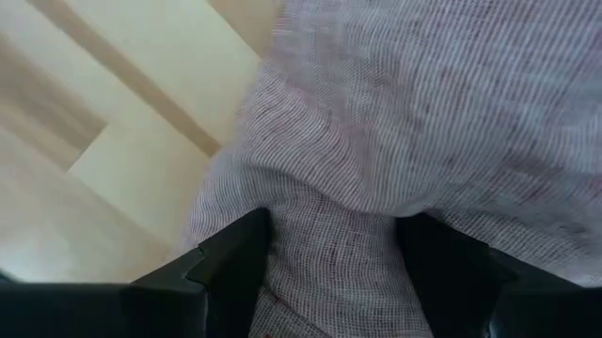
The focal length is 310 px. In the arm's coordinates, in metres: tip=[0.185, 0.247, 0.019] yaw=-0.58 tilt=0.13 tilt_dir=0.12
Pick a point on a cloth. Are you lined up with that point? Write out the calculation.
Cloth: at (331, 202)
Spot straight below the gripper: (334, 222)
Gap right in the image: about -0.003 m
Gap up in the image: about 0.012 m
Image right, in the arm's axes = (cos(yaw), sin(yaw)) = (cos(-0.58), sin(-0.58)) = (0.836, -0.548)
Image up, in the arm's axes = (-sin(yaw), cos(yaw)) = (0.548, 0.836)
Move = gap right * image right + gap up * image up = -0.003 * (0.836, -0.548) + 0.012 * (0.548, 0.836) = (0.004, 0.012) m
Goal = tip + move = (0.185, 0.247) + (0.004, 0.012) = (0.189, 0.259) m
Distance to move = sqrt(0.004^2 + 0.012^2) = 0.013 m
Lined up (within 0.02 m)? 0.013 < 0.02, so yes
